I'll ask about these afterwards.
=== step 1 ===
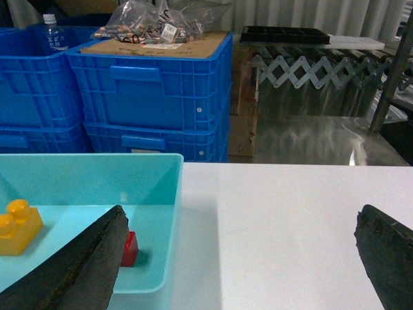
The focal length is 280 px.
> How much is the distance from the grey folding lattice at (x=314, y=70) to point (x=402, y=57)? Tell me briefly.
They're about 37.9cm apart.
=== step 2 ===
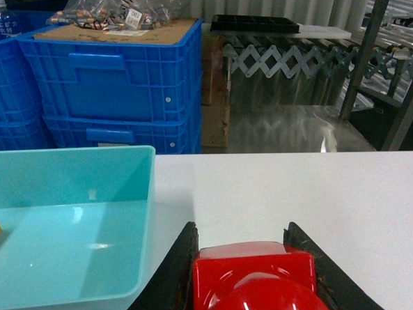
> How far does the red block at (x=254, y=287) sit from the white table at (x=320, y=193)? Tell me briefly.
~48.0cm
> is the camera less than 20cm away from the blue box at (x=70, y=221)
nope
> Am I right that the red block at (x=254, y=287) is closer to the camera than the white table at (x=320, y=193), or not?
yep
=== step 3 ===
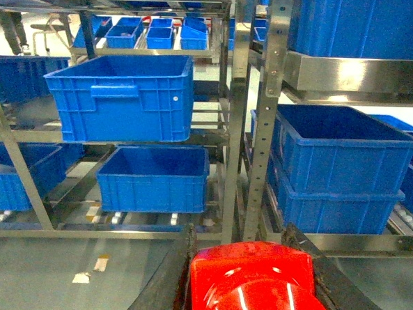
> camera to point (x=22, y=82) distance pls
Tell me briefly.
It's about 104.9cm away.
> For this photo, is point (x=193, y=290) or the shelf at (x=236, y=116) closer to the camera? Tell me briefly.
Point (x=193, y=290) is closest.
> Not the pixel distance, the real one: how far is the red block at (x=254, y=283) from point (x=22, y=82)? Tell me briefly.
Somewhere around 123.6cm.
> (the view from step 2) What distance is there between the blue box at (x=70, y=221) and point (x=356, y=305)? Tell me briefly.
Around 42.9cm, point to point.
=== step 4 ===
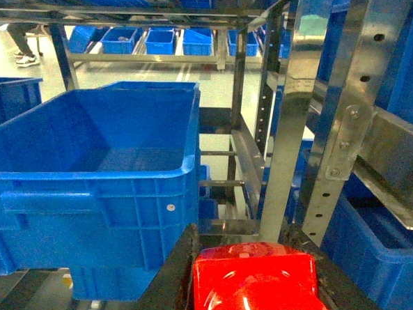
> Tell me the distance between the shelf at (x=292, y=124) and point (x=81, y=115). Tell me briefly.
About 55.0cm, straight-line.
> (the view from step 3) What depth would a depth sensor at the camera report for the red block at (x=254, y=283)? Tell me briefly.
Looks like 6.4cm.
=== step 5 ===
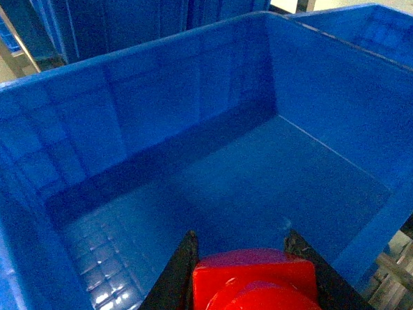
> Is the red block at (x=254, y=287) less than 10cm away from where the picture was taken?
yep
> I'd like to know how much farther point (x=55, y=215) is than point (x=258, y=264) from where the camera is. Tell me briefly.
28.4cm.
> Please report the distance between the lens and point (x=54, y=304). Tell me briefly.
Approximately 18.1cm.
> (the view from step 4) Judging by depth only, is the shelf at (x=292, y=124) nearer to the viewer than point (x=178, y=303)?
nope
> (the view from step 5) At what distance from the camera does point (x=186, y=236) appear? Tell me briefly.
About 8.7cm.
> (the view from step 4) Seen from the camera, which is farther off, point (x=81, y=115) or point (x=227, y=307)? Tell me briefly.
The farther one is point (x=81, y=115).
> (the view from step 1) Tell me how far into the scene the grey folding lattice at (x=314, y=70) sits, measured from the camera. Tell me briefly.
Looks like 140.6cm.
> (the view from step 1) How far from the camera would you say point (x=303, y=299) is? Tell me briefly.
33.5cm or so.
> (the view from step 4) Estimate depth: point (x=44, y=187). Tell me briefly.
Point (x=44, y=187) sits about 31.3cm away.
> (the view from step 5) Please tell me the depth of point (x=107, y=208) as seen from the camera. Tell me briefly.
36.7cm, roughly.
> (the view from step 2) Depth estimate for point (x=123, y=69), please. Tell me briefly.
I'd say 53.8cm.
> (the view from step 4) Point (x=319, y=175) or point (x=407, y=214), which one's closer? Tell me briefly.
The closer one is point (x=407, y=214).
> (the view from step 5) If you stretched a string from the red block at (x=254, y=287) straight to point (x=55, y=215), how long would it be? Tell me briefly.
Straight line: 35.9cm.
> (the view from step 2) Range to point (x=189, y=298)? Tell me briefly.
I'd say 6.7cm.
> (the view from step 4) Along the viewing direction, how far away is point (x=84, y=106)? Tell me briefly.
I'd estimate 70.9cm.
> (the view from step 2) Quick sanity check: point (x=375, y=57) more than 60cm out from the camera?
yep
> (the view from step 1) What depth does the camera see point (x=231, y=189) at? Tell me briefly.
I'd say 52.1cm.
